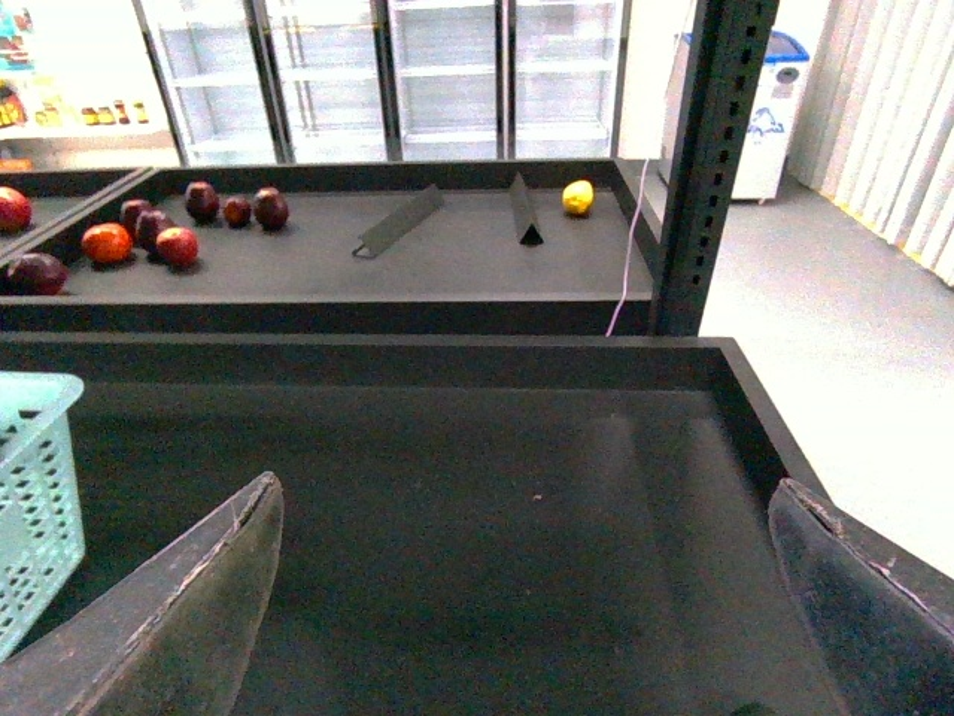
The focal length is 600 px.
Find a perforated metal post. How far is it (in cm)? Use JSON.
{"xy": [716, 163], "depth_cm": 66.0}
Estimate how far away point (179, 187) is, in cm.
152.4
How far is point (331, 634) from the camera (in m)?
0.516
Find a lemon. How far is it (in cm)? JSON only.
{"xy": [579, 197], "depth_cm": 131.8}
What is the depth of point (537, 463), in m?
0.690
